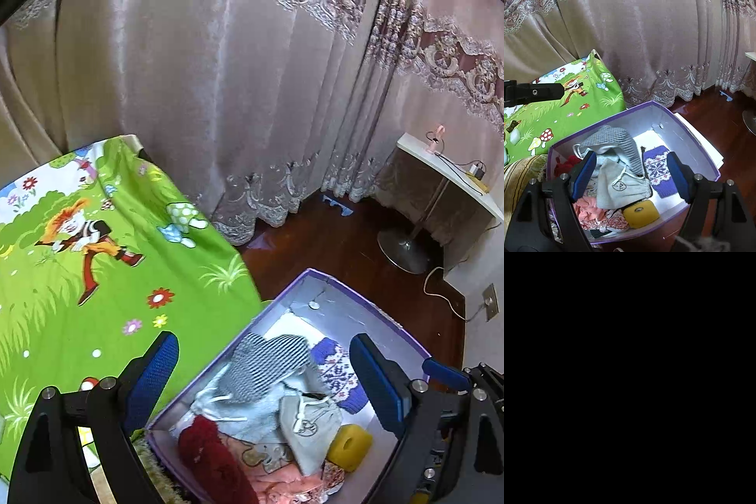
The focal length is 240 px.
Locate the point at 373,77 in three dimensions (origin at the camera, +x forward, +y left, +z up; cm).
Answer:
(98.3, -67.9, 102.9)

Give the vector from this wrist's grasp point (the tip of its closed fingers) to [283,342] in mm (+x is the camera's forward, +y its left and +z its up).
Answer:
(127, -30, -58)

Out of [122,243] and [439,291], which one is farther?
[439,291]

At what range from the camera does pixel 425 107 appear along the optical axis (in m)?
0.99

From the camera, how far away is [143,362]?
8.2cm

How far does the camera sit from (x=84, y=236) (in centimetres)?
33.5

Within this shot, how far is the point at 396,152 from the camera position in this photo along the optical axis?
1.31 meters

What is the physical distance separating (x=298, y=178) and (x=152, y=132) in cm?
74.4

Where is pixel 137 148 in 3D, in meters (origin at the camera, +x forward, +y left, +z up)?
(0.342, 0.191, 0.176)

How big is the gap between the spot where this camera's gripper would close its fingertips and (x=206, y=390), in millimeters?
156

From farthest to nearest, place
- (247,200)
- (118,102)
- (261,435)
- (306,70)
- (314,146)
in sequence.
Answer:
1. (314,146)
2. (247,200)
3. (306,70)
4. (118,102)
5. (261,435)

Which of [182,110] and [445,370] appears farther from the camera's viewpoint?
[182,110]

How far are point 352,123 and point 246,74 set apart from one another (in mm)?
974

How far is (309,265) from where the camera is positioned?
47.59 inches

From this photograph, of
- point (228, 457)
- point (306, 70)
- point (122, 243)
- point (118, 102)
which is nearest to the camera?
point (228, 457)

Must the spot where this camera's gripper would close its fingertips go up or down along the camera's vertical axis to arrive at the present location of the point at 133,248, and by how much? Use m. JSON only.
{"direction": "up", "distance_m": 0.051}

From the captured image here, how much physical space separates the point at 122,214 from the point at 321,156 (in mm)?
1209

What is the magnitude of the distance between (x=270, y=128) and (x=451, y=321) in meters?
1.42

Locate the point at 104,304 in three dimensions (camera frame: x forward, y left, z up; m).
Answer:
(0.259, 0.189, -0.063)

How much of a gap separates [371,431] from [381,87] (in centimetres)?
156.3

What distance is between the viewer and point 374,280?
3.921ft

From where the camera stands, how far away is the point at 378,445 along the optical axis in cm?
21.3

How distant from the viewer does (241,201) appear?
920 millimetres

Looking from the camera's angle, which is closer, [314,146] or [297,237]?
[314,146]

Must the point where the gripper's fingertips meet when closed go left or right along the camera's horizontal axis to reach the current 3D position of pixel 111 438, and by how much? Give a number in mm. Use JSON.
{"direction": "left", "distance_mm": 46}

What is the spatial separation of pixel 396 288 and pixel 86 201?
1418mm

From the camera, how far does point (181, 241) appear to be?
0.34m
